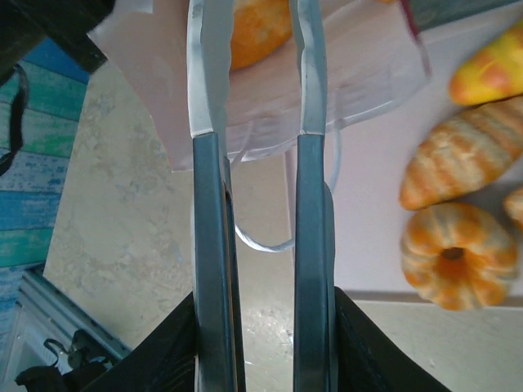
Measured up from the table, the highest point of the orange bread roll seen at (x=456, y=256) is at 5.9cm.
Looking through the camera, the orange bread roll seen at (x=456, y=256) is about 27.7cm away.
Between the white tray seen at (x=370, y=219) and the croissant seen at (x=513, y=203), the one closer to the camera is the croissant.
